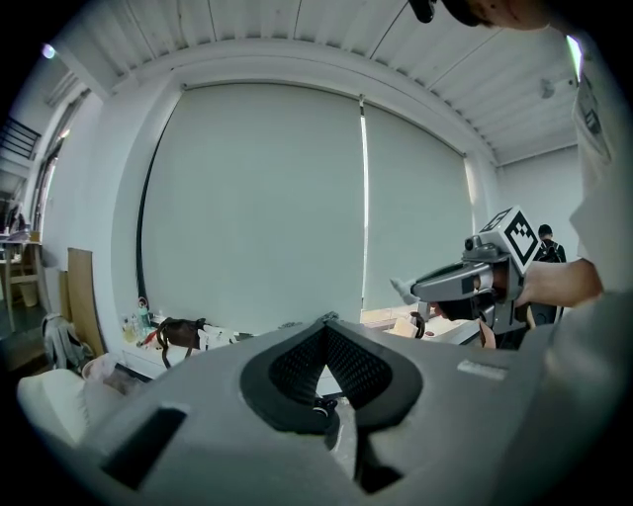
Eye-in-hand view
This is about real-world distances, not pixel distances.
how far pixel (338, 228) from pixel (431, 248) approximately 38.6 in
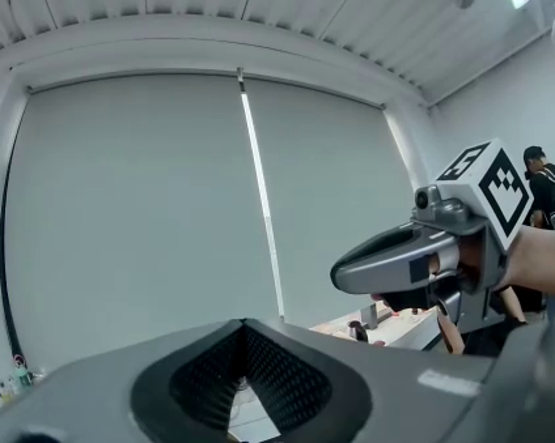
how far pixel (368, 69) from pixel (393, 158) approximately 37.0 in
